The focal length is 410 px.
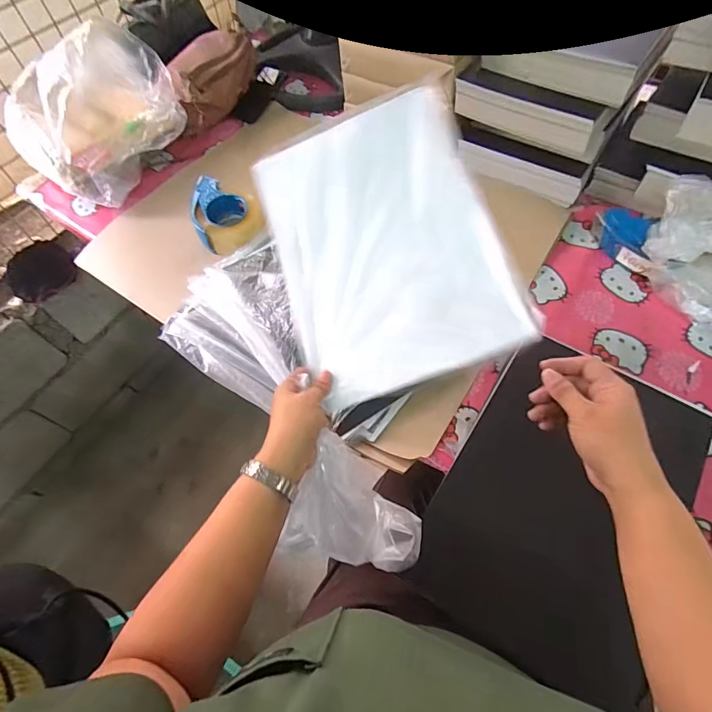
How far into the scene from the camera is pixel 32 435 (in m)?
1.162

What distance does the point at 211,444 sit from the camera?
49.76 inches

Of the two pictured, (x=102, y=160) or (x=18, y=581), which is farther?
(x=102, y=160)

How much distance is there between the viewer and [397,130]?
1.810ft

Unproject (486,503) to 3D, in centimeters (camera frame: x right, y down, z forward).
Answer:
(17.6, 19.8, 55.3)

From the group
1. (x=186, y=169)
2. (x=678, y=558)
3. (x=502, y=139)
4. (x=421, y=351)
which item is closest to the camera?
(x=678, y=558)

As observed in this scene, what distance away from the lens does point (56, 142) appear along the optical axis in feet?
2.553

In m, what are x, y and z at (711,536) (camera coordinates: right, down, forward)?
(0.432, 0.220, 0.502)

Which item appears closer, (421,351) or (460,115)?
(421,351)

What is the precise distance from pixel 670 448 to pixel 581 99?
55.8 cm

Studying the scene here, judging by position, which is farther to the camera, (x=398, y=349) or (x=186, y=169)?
(x=186, y=169)

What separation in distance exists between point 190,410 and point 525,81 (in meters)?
1.131

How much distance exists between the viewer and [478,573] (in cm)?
52.3

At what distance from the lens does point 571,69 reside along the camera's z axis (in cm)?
66.4

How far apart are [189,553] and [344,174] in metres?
0.482

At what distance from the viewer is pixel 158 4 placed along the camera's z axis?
3.158 ft

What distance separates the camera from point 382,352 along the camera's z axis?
495mm

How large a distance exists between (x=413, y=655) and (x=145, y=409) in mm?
1392

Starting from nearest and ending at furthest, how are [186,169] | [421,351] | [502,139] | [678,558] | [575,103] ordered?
[678,558]
[421,351]
[575,103]
[502,139]
[186,169]

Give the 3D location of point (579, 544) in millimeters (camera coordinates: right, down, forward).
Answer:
(265, 224, 490)

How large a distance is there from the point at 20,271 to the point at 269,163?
31.70 inches

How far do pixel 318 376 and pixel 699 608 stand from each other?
1.260 feet

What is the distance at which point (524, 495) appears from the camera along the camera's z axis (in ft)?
1.770
